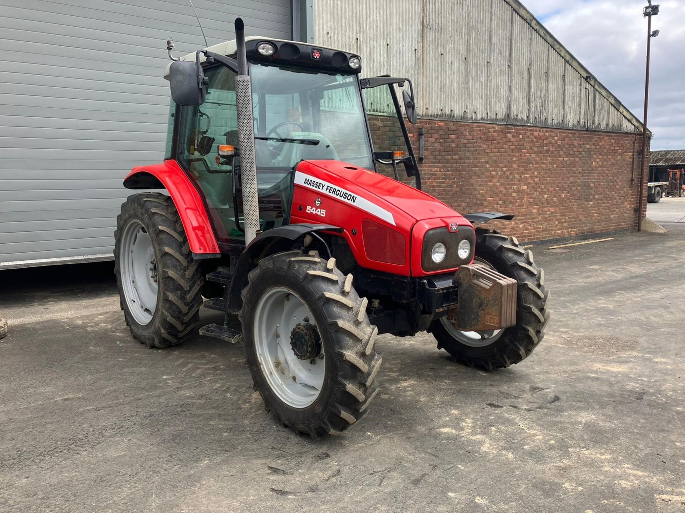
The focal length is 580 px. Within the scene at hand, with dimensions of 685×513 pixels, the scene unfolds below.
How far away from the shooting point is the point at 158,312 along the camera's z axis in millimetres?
4723

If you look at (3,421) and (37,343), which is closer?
(3,421)

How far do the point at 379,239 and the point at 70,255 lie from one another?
513cm

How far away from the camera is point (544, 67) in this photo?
12688mm

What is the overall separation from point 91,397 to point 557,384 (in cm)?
321

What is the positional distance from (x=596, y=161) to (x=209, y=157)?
1215 cm

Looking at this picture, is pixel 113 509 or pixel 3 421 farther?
pixel 3 421

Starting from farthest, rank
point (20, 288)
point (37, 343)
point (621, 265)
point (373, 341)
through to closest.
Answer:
point (621, 265), point (20, 288), point (37, 343), point (373, 341)

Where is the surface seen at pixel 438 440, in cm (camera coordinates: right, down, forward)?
(53, 102, 325)

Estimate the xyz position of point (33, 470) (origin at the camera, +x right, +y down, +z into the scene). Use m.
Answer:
(-1.54, 1.07, 2.91)

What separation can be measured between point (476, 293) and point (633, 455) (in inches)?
46.3

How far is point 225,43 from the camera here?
430 cm

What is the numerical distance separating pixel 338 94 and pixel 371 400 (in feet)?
7.95

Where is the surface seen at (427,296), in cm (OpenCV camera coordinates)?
(51, 24, 346)

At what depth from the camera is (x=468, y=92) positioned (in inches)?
440

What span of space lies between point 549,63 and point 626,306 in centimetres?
784

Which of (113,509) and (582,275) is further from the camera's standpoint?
(582,275)

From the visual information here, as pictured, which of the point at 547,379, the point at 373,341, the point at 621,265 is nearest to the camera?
the point at 373,341

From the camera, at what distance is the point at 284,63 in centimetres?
416

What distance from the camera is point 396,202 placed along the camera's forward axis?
11.7ft

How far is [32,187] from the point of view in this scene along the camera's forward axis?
6828mm

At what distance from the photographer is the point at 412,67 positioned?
1026 centimetres

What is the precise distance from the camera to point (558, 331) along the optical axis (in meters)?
5.61
